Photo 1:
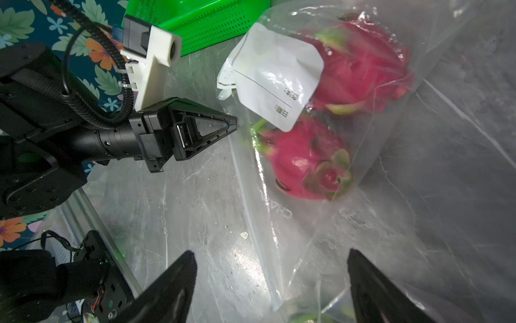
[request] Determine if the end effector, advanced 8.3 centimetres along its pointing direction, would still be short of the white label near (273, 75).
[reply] yes
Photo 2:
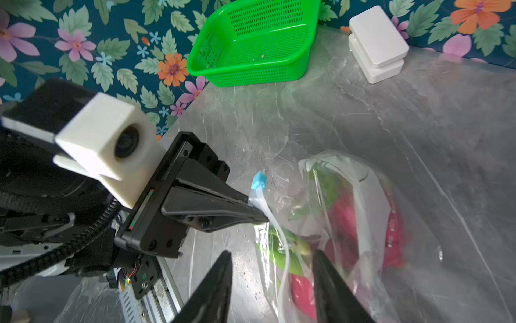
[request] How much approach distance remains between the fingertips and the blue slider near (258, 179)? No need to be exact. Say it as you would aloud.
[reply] seven centimetres
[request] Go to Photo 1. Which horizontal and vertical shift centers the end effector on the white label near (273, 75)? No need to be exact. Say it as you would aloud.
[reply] right one centimetre, up eight centimetres
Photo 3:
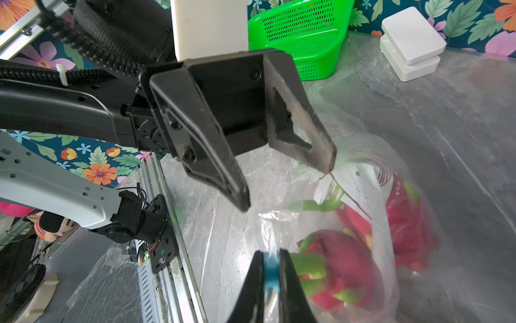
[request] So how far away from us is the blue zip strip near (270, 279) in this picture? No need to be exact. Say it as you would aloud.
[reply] seven centimetres
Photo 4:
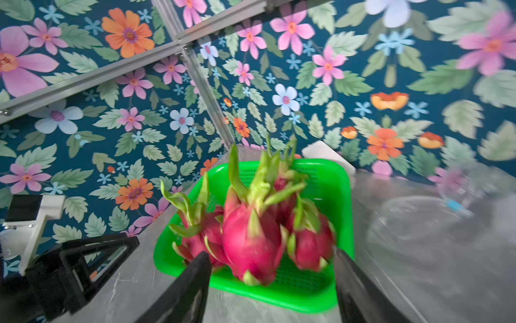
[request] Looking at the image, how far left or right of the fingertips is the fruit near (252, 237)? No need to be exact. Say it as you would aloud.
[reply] left two centimetres
